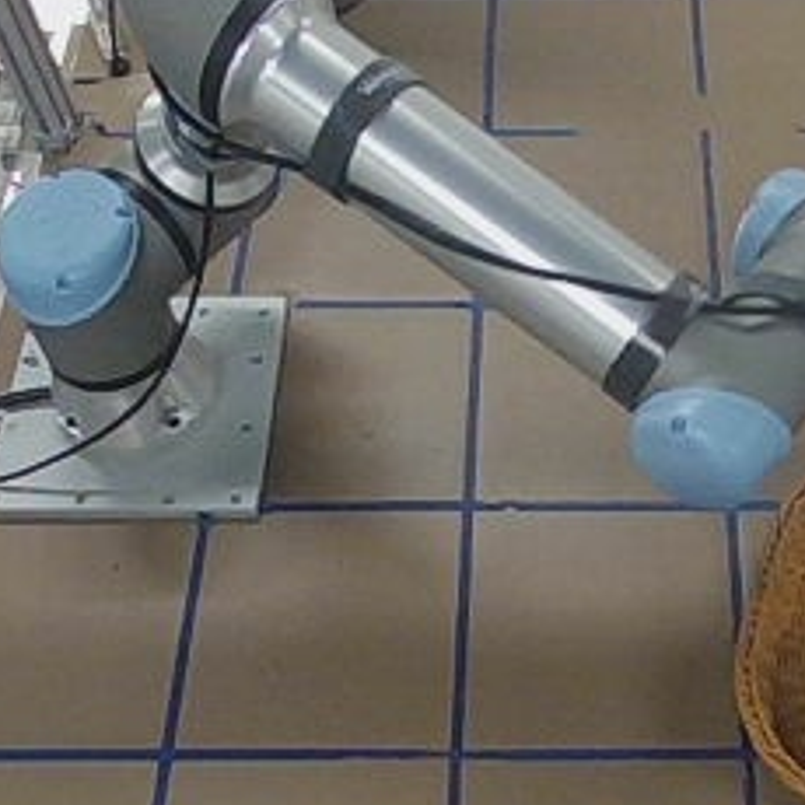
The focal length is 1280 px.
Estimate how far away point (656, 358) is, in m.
0.676
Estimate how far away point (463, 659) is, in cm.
111.0
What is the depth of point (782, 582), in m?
1.093
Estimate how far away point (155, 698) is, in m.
1.090
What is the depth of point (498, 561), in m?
1.153
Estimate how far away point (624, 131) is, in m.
1.427
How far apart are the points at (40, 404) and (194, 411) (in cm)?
15.3
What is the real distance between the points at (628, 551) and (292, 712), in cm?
32.5
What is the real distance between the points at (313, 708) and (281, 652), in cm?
6.3
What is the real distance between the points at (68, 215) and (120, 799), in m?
0.475
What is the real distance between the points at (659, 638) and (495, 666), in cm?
14.4
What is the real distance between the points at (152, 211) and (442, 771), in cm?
52.2
